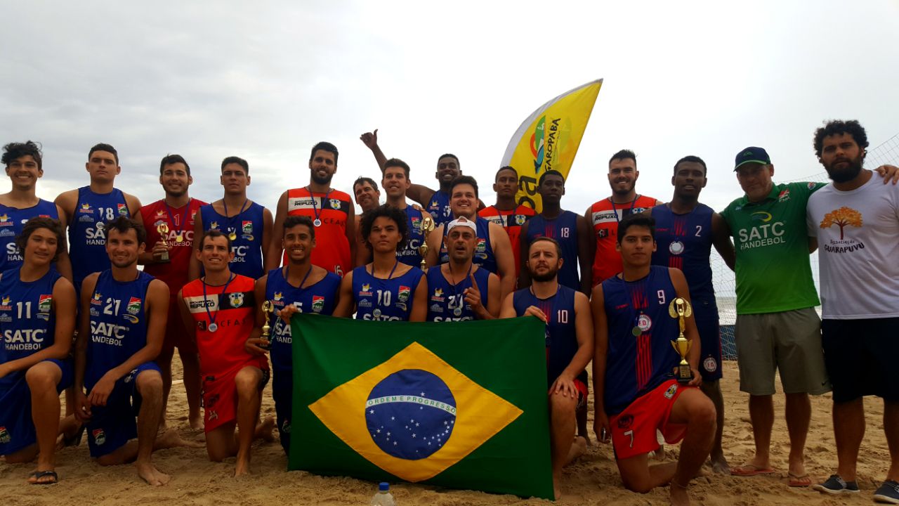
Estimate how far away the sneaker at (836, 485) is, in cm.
478.1
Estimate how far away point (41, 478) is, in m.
4.863
